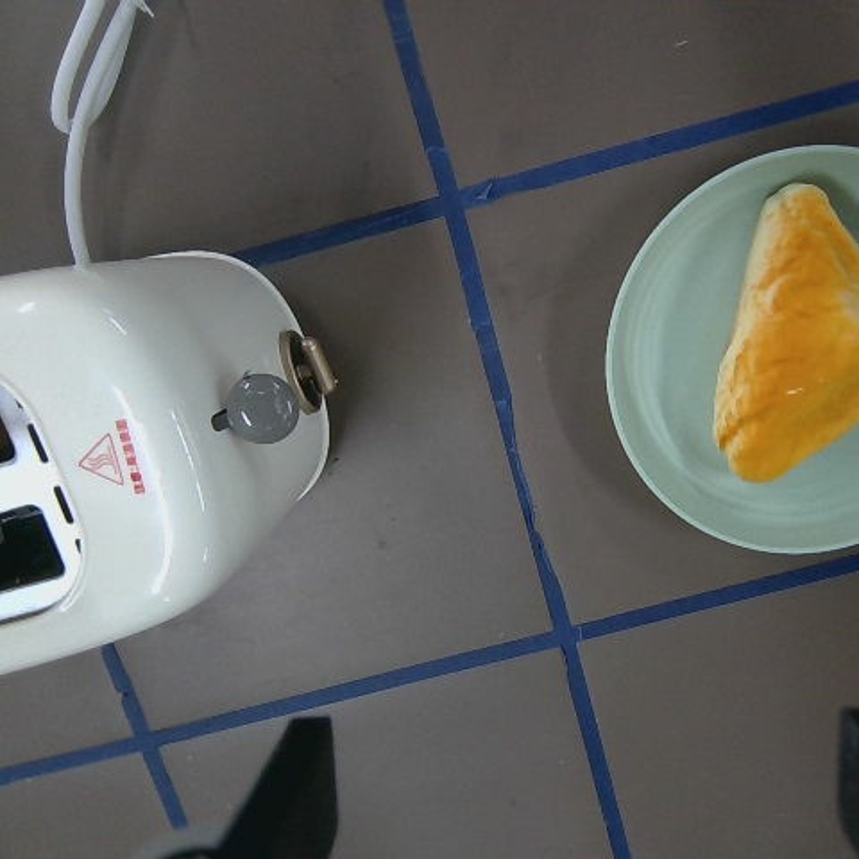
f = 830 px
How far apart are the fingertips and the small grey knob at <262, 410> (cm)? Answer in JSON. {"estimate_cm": 17.1}
